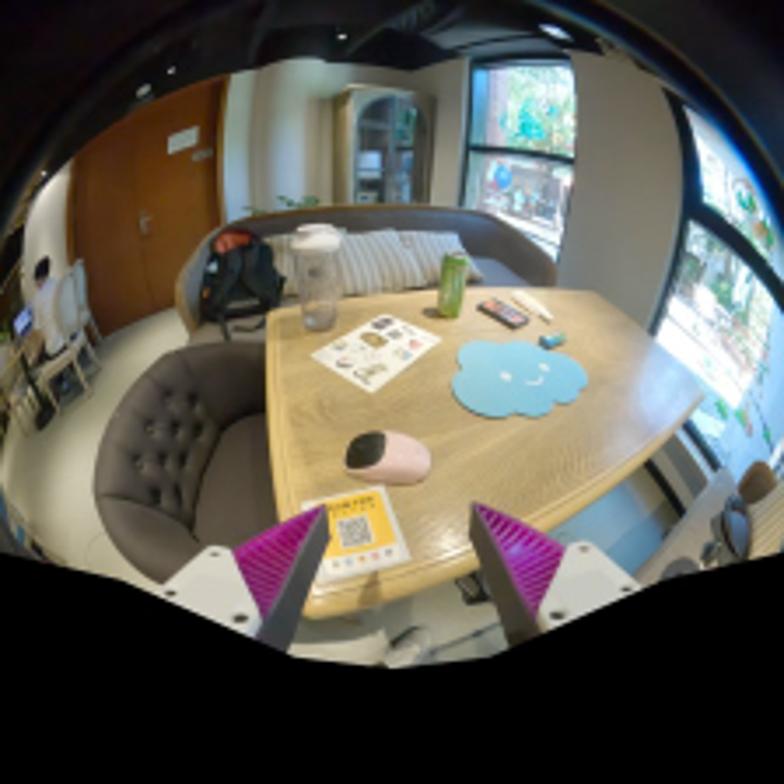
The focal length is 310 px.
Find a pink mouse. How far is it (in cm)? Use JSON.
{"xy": [386, 456], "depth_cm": 34.4}
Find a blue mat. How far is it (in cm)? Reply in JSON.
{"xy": [523, 379], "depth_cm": 51.9}
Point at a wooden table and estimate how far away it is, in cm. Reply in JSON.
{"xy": [526, 439], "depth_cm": 41.8}
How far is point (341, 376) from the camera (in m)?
0.51
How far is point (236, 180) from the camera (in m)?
2.04
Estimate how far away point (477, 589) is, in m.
0.81
